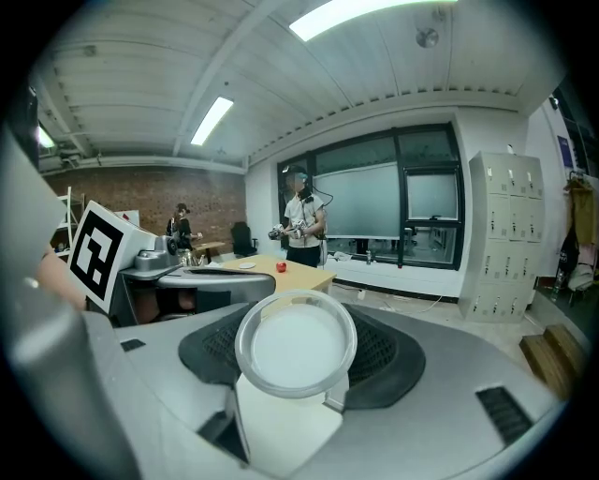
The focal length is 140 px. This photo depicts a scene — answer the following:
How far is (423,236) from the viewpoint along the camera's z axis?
5.588 feet

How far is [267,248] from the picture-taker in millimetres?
3387

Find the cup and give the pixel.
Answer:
(296, 351)

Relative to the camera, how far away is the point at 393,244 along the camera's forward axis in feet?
6.533

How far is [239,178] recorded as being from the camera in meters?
3.527

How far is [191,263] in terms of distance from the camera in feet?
2.659

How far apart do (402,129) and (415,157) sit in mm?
490

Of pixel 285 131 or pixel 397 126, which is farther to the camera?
pixel 285 131

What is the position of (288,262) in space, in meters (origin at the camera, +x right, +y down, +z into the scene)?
(-0.100, 0.241, 1.250)

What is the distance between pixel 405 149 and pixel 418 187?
618 mm

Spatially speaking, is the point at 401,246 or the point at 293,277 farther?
the point at 401,246

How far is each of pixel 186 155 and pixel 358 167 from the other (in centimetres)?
366.2

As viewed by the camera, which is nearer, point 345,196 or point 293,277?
point 293,277

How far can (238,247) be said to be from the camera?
347.9 cm

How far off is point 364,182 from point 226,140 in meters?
2.783

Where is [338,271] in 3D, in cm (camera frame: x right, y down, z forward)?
(62.8, 57.7, 222.9)

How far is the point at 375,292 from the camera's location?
1.849 metres

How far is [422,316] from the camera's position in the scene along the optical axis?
116.9cm
